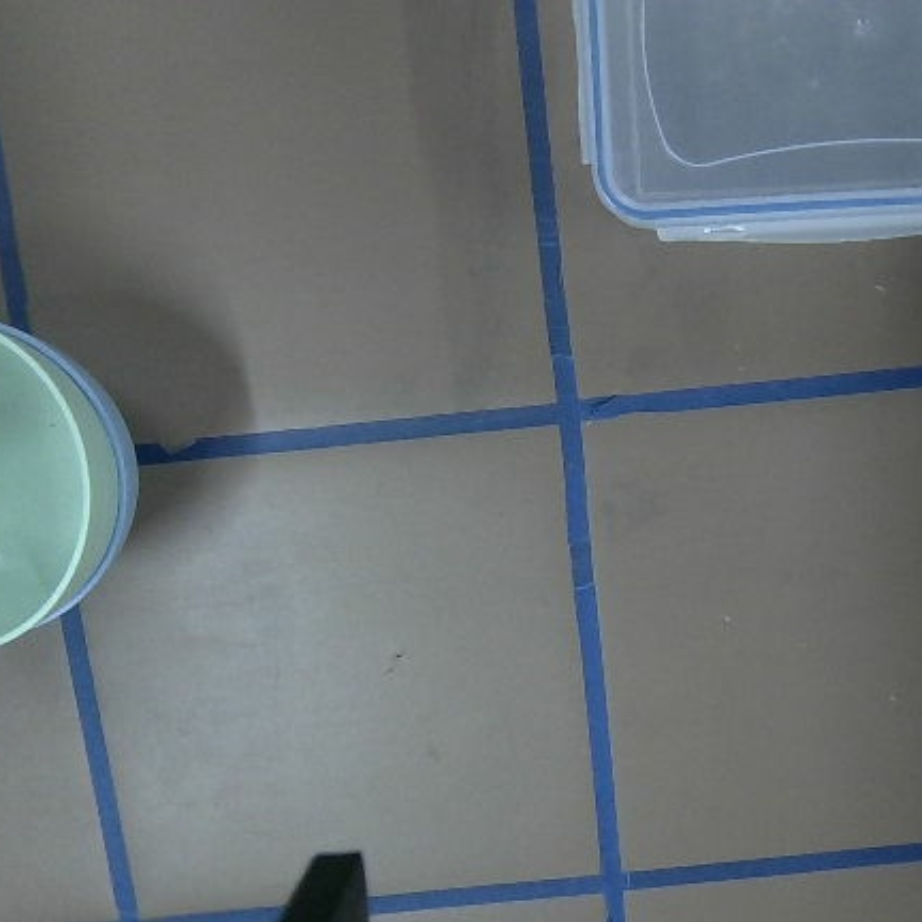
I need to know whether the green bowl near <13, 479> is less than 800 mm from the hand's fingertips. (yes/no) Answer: Yes
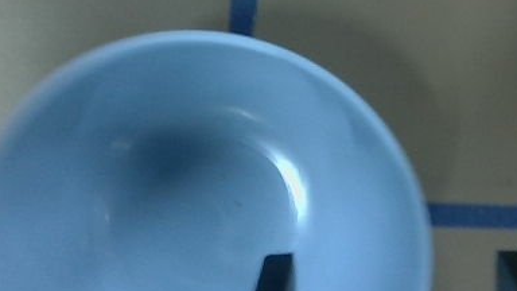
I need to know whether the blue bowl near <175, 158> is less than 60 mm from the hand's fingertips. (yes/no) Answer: No
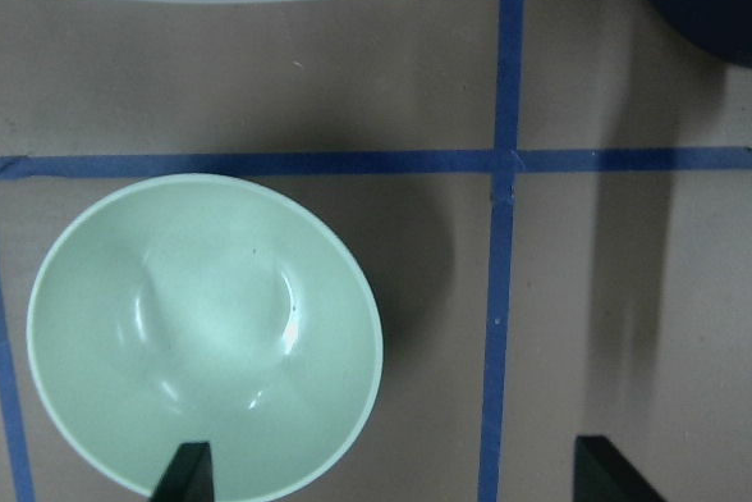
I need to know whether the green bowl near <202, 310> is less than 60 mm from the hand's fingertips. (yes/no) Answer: No
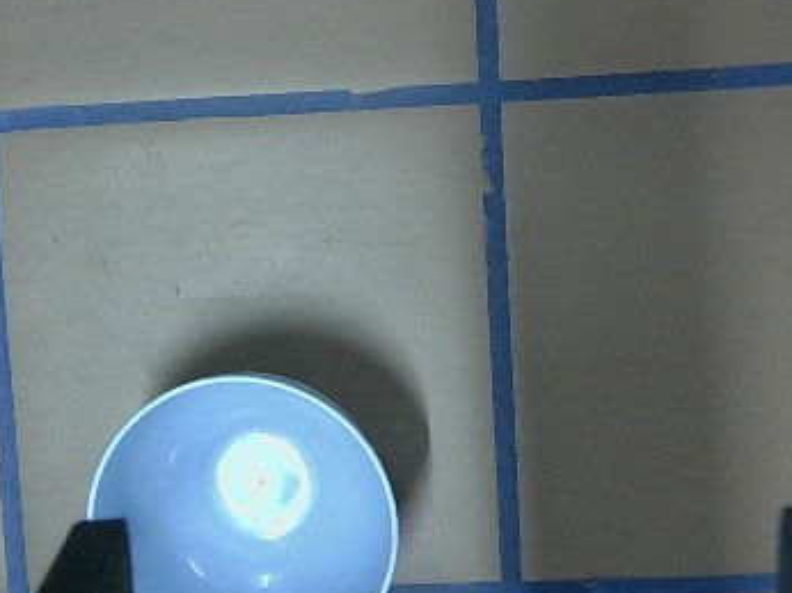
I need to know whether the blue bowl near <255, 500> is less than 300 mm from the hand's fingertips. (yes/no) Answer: No
